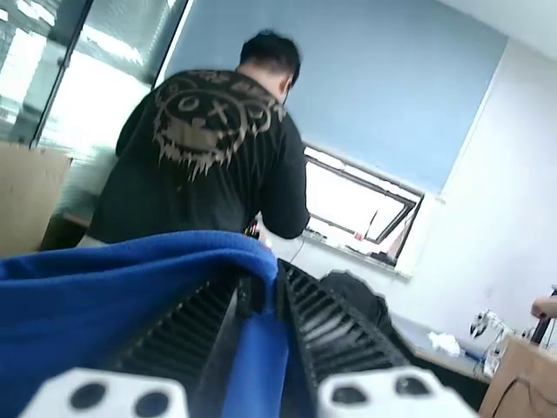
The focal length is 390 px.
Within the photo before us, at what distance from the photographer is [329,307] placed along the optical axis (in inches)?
4.19

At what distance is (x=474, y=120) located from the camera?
2606mm

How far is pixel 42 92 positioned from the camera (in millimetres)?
1693

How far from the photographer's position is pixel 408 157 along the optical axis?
2.60m

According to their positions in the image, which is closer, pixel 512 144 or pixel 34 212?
pixel 34 212

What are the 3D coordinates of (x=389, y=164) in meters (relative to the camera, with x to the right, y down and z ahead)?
(0.676, -0.299, 2.597)

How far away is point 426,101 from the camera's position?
2.58 m

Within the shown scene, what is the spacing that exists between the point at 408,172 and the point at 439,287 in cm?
80.6

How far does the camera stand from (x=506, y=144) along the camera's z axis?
2631 mm

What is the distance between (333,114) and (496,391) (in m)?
1.77

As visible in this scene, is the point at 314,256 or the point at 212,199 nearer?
the point at 212,199

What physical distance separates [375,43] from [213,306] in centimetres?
275.0

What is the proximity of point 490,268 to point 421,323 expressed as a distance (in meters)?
0.59

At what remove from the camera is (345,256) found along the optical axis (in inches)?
103.17

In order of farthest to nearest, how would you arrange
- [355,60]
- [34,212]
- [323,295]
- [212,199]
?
[355,60], [34,212], [212,199], [323,295]

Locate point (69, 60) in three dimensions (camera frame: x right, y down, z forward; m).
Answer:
(-0.980, -0.668, 1.768)

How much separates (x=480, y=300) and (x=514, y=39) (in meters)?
1.75

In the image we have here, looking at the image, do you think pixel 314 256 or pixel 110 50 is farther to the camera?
pixel 314 256

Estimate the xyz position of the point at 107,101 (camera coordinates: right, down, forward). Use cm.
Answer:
(-99.1, -59.4, 217.3)

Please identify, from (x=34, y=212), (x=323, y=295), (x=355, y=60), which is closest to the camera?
(x=323, y=295)

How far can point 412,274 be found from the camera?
103.93 inches

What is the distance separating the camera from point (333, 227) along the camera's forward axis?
260.7 centimetres

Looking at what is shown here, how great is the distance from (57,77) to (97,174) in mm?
737
